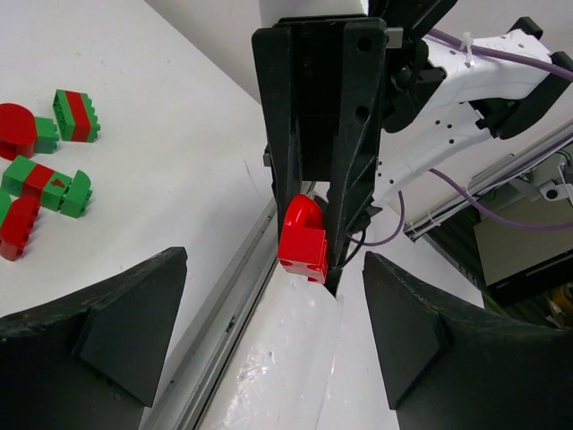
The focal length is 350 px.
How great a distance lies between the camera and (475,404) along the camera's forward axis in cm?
6.4

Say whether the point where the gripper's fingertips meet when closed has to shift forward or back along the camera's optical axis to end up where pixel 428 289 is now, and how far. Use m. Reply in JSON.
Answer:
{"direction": "back", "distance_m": 0.050}

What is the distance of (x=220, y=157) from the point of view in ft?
2.111

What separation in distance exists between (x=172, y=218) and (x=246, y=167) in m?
0.213

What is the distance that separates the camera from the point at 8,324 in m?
0.067

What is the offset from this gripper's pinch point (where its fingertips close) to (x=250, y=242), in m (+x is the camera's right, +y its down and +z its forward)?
(-0.053, 0.023, 0.428)

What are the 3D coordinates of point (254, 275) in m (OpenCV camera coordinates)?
(-0.050, 0.089, 0.551)

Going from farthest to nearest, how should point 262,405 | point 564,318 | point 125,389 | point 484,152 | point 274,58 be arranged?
point 564,318 > point 484,152 > point 262,405 > point 274,58 > point 125,389

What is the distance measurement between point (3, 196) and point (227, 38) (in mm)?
625

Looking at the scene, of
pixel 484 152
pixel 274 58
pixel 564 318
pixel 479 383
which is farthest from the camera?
pixel 564 318

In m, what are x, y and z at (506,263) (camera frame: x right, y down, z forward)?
(2.184, 0.453, 3.460)

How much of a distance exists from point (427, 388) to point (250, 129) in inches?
28.23

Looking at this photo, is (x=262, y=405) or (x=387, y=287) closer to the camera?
(x=387, y=287)

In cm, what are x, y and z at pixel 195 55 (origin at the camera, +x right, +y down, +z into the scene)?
(-20.3, -36.4, 78.1)

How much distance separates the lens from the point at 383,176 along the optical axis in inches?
21.79

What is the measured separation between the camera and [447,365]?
71 mm

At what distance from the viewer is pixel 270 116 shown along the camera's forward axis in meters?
0.195

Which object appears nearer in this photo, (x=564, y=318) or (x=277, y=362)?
(x=277, y=362)

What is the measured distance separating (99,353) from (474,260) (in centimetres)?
400.3

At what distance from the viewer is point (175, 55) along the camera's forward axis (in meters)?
0.734

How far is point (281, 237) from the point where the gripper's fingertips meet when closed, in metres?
0.013

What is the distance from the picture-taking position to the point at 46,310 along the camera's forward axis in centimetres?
8.0

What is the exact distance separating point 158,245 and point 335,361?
0.319 m

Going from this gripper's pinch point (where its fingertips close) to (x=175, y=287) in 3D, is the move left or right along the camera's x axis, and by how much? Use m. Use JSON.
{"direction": "left", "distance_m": 0.037}

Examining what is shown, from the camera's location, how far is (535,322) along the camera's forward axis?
3.592 m

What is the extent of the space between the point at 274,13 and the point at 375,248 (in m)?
0.659

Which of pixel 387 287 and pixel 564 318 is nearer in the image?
pixel 387 287
